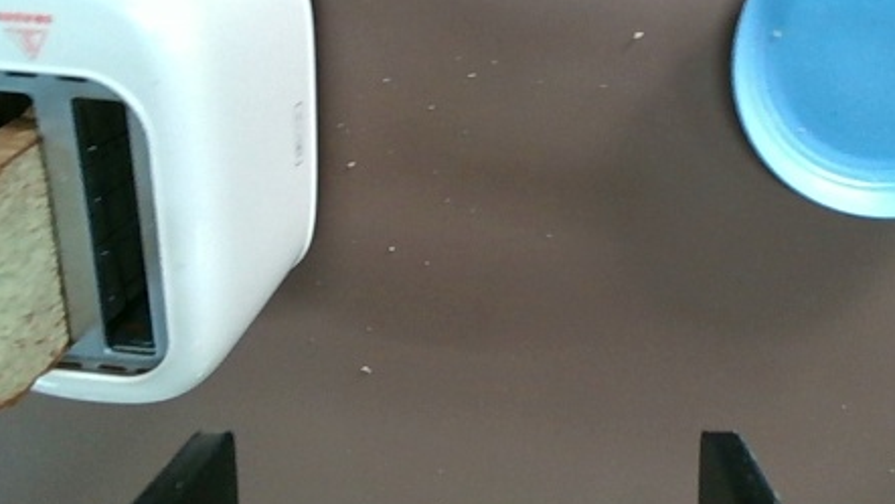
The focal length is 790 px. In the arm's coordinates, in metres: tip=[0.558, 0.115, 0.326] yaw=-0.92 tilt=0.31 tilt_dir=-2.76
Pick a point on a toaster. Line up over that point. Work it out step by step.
Toaster: pixel (120, 152)
Where the gripper would land: (548, 45)
Gap right in the image ≈ -0.191 m
Gap up in the image ≈ -0.013 m
Image right, in the arm's axes = (cos(yaw), sin(yaw)) = (cos(-0.92), sin(-0.92)) = (0.606, -0.796)
Image up, in the arm's axes = (-sin(yaw), cos(yaw)) = (0.796, 0.606)
Move = gap right · image right + gap up · image up = -0.191 · (0.606, -0.796) + (-0.013) · (0.796, 0.606) = (-0.126, 0.144) m
Goal = tip + move = (0.558, 0.115) + (-0.126, 0.144) = (0.432, 0.259) m
Distance to move = √((-0.126)² + 0.144²) = 0.191 m
Already lined up (within 0.02 m)? 0.191 ≥ 0.02, so no
